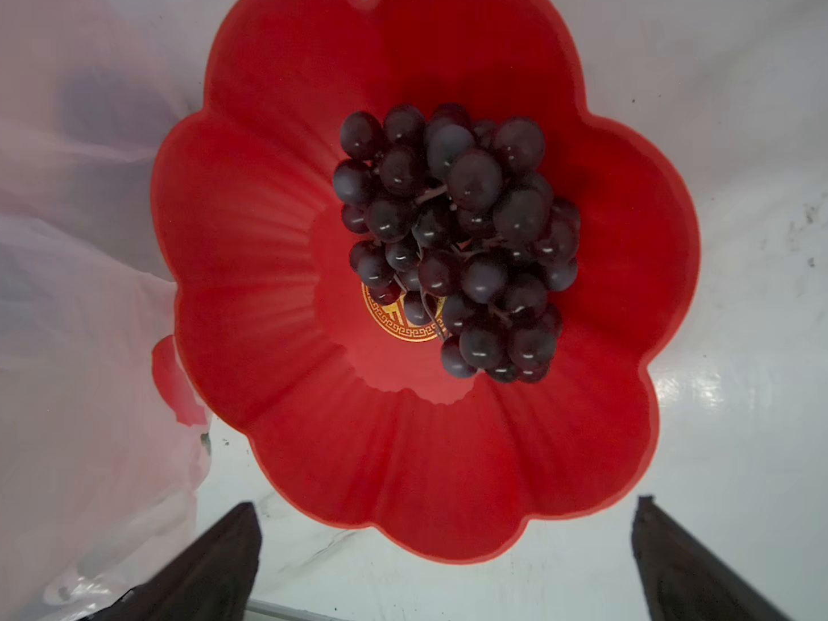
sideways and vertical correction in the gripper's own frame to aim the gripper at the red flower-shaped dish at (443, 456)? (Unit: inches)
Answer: left 0.1; down 3.2
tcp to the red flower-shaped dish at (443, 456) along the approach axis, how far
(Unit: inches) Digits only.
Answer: 4.0
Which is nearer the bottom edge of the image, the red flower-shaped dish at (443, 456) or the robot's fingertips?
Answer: The robot's fingertips
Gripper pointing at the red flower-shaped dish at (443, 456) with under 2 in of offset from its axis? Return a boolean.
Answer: False
